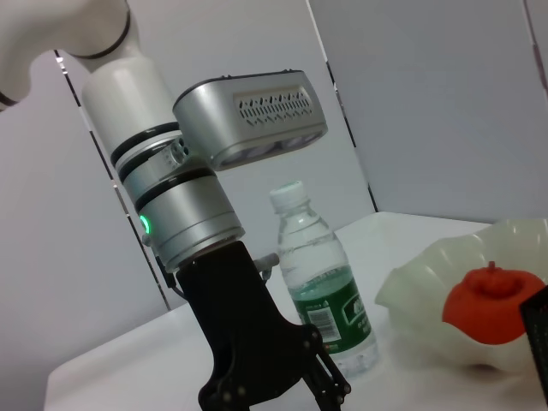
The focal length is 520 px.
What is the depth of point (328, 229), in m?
0.459
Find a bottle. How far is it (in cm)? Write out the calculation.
Position in the image: (321, 283)
Edge pixels: (282, 187), (358, 376)
Size in pixels = √((358 − 282)² + (376 − 187)²) = 204 px
Actual size ≈ 18.1 cm
Depth = focal length × actual size ÷ size in pixels = 520 × 18.1 ÷ 204 = 46.1 cm
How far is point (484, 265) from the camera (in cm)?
51.4
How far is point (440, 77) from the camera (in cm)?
67.7
